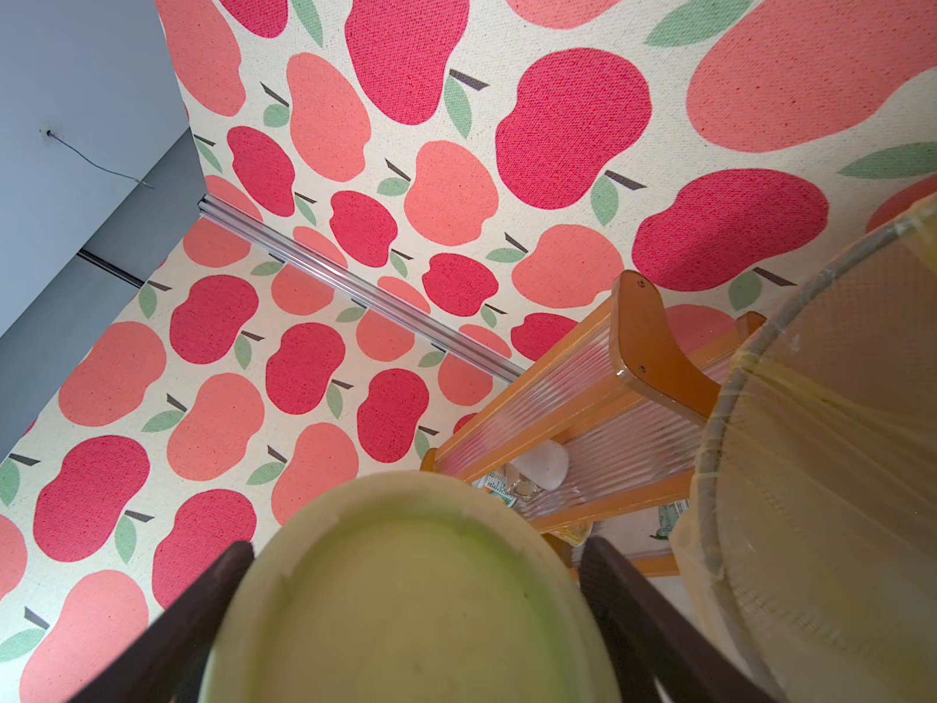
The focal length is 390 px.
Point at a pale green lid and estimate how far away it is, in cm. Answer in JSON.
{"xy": [408, 594], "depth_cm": 8.6}
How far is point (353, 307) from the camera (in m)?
0.885
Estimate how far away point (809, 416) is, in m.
0.219
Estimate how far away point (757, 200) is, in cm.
39.5
